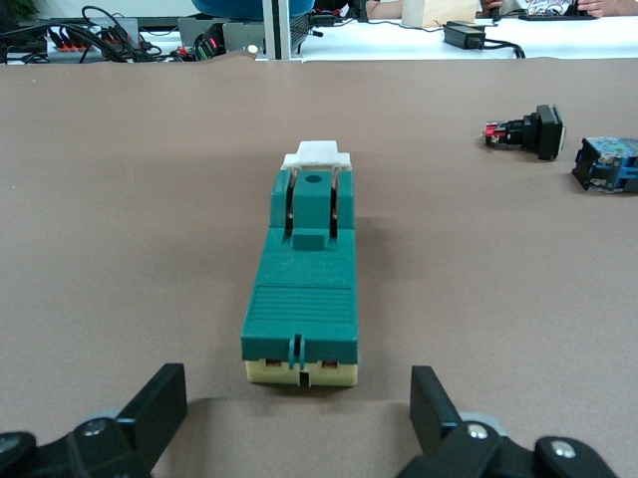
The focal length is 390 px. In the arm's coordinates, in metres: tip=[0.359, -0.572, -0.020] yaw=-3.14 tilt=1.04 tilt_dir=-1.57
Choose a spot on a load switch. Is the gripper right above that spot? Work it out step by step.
Load switch: pixel (302, 274)
Going straight down, the gripper lands at: (297, 389)
Offset right in the image ≈ 0.003 m
Offset up in the image ≈ 0.029 m
Image right, in the arm's axes = (cos(yaw), sin(yaw)) = (cos(-3.14), sin(-3.14)) = (-1.000, -0.002)
Image up, in the arm's axes = (-sin(yaw), cos(yaw)) = (0.002, -1.000)
Move = offset right × image right + offset up × image up = 0.003 × (-1.000, -0.002) + 0.029 × (0.002, -1.000) = (-0.003, -0.029) m
Goal = tip + move = (0.359, -0.572) + (-0.003, -0.029) = (0.356, -0.601) m
Length of the move = √((-0.003)² + (-0.029)²) = 0.029 m
Lined up (within 0.02 m)? 0.029 ≥ 0.02, so no
